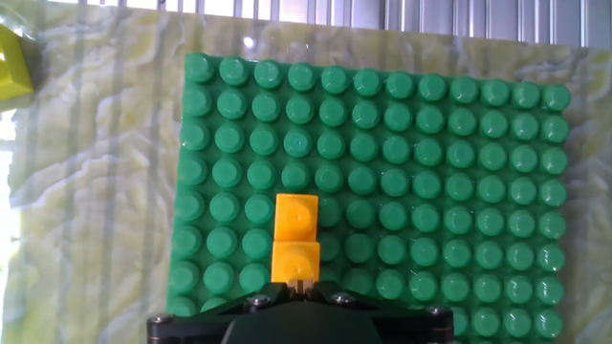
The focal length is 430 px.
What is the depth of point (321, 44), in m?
0.47
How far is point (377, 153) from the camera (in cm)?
41.3
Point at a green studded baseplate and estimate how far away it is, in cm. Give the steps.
Location: (427, 158)
Opposite edges: (178, 184), (561, 217)
Size in the image = √((561 - 178)² + (217 - 184)²) = 384 px
Real size ≈ 37.2 cm
Distance from the camera = focal length · real size / size in the image = 430 · 37.2 / 384 = 41.7 cm
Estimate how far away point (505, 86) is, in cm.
42.9
